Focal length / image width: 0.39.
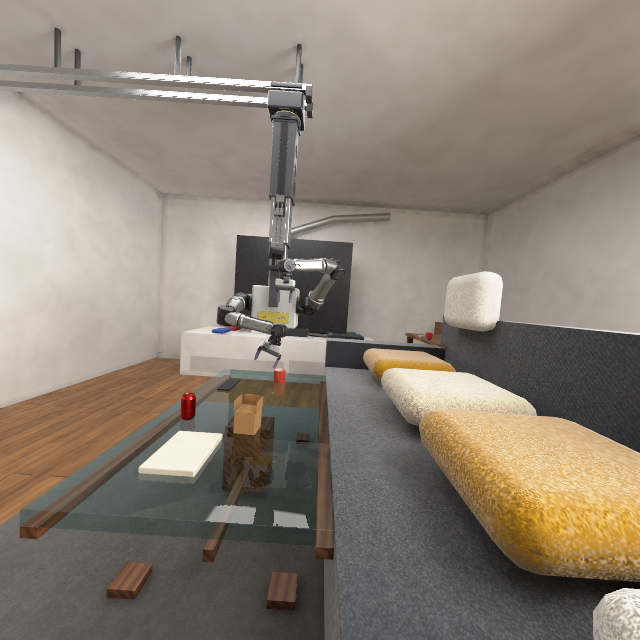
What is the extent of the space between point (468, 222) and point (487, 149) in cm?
190.3

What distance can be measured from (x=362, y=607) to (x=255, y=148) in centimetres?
346.6

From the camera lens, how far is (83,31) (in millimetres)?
1697

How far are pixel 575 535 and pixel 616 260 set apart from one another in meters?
2.98

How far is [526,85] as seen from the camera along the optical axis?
6.142 ft

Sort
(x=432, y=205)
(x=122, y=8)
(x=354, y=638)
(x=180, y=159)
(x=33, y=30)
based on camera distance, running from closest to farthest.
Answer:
1. (x=354, y=638)
2. (x=122, y=8)
3. (x=33, y=30)
4. (x=180, y=159)
5. (x=432, y=205)

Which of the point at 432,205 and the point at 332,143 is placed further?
the point at 432,205

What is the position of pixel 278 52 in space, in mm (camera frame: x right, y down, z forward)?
(-271, -1745, 1750)

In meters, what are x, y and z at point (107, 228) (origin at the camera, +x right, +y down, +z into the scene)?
(-2.624, -1.130, 3.313)

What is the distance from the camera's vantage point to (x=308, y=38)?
1.64 m

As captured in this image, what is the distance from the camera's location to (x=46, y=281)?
262.5 centimetres

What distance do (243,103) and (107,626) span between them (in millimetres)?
2659

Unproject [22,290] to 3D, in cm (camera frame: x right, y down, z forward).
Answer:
(-268.4, -26.6, 242.1)

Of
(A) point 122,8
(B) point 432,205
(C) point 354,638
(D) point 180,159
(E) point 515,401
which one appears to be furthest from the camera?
(B) point 432,205

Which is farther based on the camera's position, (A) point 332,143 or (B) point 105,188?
(B) point 105,188

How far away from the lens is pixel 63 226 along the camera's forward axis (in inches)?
108.56

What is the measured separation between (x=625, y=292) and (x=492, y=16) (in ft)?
7.74

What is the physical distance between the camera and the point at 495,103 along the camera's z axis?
6.726 feet

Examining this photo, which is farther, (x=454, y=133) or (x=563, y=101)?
(x=454, y=133)

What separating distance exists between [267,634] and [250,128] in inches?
131.30

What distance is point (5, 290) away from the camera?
2.29 metres

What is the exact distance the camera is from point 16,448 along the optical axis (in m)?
1.77

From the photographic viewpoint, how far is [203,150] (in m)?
3.00
